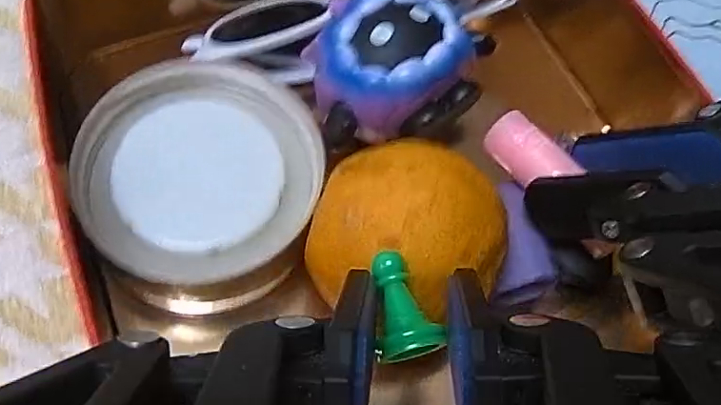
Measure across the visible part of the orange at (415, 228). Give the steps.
Physical size ≈ 5.0 cm
Endpoints: (316, 210), (507, 246)
Apparent size = √((507 − 316)² + (246 − 210)²) = 194 px
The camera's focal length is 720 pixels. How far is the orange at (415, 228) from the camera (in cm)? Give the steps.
Distance from the camera = focal length × physical size / apparent size = 720 × 5.0 / 194 = 18.6 cm
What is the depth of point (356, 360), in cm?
10.9
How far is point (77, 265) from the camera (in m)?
0.148
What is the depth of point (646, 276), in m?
0.133
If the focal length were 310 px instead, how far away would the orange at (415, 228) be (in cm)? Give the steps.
Distance from the camera = focal length × physical size / apparent size = 310 × 5.0 / 194 = 8.0 cm
